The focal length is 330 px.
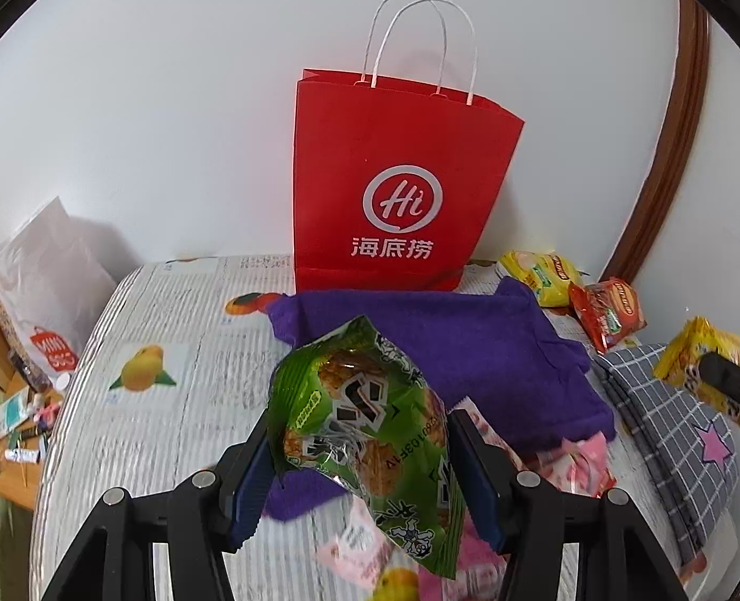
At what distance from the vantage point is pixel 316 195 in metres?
0.319

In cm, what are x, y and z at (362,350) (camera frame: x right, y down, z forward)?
(-0.2, 1.4, 9.1)

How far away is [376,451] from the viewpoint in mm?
78

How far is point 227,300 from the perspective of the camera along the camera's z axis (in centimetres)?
40.3

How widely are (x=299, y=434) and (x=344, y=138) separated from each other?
10.51 inches

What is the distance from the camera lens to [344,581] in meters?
0.174

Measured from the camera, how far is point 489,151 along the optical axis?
0.300m

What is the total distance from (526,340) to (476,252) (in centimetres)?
20.4

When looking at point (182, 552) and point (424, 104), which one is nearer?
point (182, 552)

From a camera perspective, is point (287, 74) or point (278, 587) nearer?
point (278, 587)

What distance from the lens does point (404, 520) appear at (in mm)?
75

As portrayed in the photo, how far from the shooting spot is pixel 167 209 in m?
0.407

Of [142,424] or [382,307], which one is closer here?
[142,424]

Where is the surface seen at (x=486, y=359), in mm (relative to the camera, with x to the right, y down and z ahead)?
(141, 69, 372)

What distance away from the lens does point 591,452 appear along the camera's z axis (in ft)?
0.715

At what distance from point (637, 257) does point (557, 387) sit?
1.599ft

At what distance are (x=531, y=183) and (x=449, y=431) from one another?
0.519 metres

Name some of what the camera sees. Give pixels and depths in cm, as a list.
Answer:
- red paper bag (397, 187): 32.0 cm
- green snack packet (366, 436): 7.9 cm
- purple cloth (450, 346): 37.9 cm
